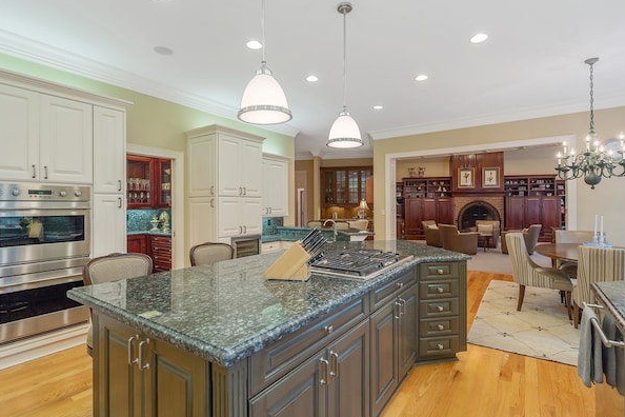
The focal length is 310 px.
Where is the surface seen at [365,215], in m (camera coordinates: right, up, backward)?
(1.68, -0.22, -9.75)

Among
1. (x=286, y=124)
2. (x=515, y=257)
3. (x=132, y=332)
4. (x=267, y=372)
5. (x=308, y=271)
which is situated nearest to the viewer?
(x=267, y=372)

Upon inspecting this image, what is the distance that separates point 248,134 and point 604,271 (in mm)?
4298

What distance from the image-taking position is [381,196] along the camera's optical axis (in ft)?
21.6

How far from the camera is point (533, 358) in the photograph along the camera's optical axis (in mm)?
2710

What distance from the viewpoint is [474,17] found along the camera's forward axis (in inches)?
101

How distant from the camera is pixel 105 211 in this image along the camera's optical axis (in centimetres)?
321

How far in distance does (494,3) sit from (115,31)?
3.16 meters

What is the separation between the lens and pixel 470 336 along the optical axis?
318 cm

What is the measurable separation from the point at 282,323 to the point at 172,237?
3.80m

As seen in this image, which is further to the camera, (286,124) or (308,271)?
(286,124)

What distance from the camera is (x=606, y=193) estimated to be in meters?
4.54

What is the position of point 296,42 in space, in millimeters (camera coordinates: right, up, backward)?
(-152, 1576, -2976)

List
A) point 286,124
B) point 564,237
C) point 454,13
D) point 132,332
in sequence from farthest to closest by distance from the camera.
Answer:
point 286,124 → point 564,237 → point 454,13 → point 132,332

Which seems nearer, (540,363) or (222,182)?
(540,363)

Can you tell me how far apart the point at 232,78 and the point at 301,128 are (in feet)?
8.65

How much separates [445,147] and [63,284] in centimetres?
585

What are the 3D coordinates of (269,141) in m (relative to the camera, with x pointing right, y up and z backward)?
(-0.80, 1.27, -5.92)

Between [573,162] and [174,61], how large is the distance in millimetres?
5087

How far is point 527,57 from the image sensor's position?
3.23 meters

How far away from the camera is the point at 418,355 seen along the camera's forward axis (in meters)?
2.55

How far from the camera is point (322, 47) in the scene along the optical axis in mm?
3067

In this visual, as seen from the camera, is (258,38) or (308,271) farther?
(258,38)
